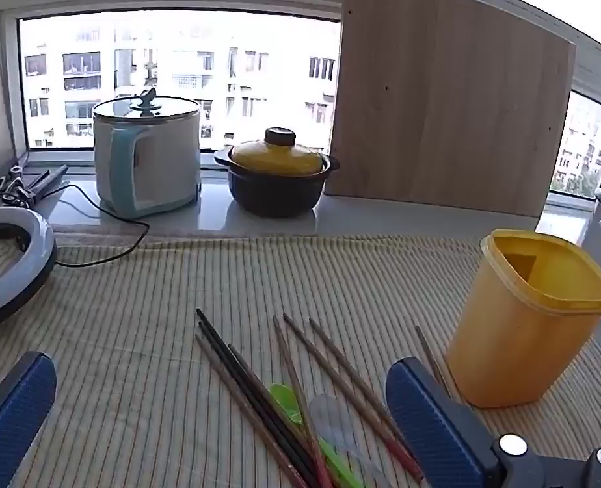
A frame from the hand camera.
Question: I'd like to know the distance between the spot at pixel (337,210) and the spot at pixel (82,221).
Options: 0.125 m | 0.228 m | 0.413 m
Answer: 0.413 m

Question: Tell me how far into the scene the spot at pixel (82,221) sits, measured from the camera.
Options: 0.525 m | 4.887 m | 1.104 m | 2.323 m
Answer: 0.525 m

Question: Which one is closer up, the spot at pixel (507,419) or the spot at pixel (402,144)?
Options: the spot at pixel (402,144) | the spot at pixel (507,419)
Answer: the spot at pixel (507,419)

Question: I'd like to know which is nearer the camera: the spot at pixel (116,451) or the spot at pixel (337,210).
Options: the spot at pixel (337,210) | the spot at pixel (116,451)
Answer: the spot at pixel (116,451)

